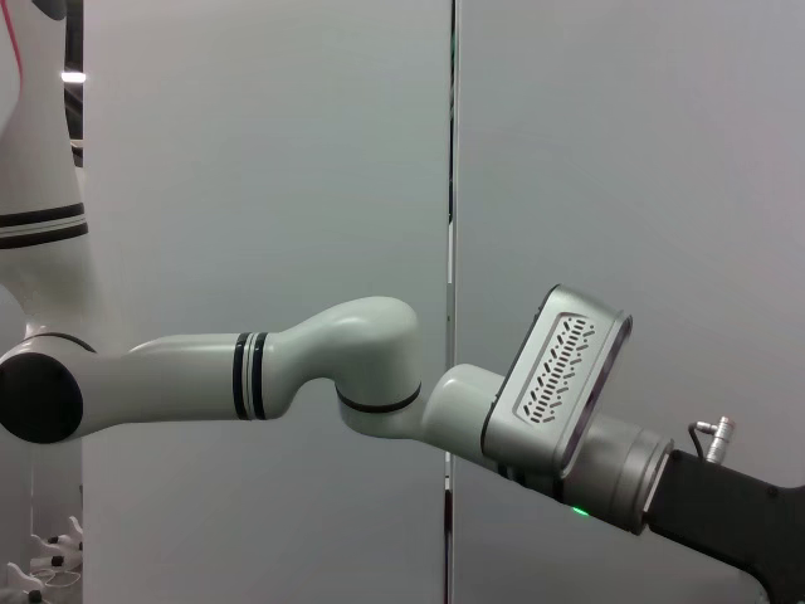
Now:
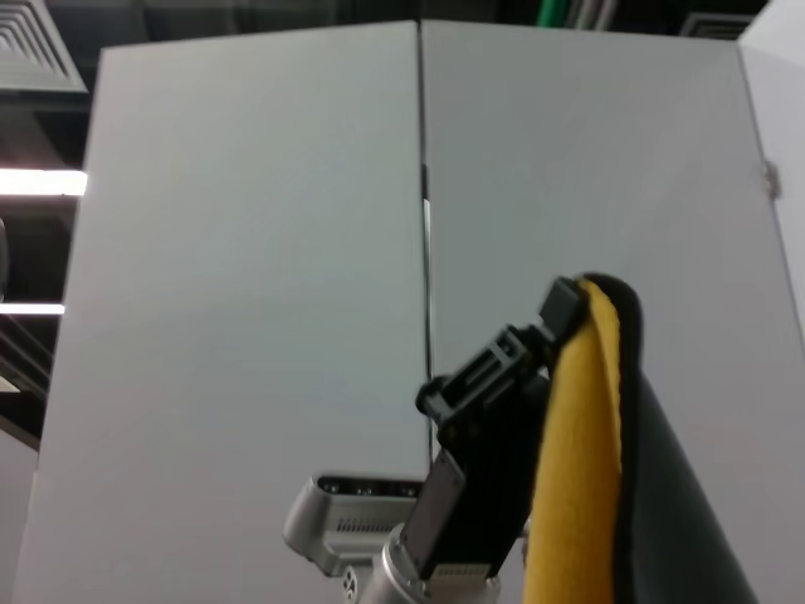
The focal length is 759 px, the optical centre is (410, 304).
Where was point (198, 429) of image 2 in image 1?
[240, 135]
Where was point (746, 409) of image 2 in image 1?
[755, 132]
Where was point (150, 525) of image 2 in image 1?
[205, 220]
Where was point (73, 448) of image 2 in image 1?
[126, 148]
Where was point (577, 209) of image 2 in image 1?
out of view
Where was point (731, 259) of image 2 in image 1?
out of view
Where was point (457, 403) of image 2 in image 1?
moved
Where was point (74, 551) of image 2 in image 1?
[140, 240]
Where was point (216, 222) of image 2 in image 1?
out of view
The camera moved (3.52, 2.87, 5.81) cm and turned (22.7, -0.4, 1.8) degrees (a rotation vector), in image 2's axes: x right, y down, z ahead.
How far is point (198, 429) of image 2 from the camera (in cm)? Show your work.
In image 1: (240, 135)
Lens distortion: small
Corrected for the turn = (240, 135) rotated by (-22.7, 0.4, -1.8) degrees = (246, 445)
Parallax in x = 246 - 198 = 48 px
Pixels from centre = 246 - 410 = -164 px
Depth = (focal length * move right - pixels from centre * move ahead) / parallax = (759 * 3.52 - (-164) * 5.81) / 48 = (2671.68 - (-952.84)) / 48 = 3624.52 / 48 = 75.5 cm
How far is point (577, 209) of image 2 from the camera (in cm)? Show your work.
In image 1: out of view, so can't triangulate
Depth by eye ~ 83.6 cm
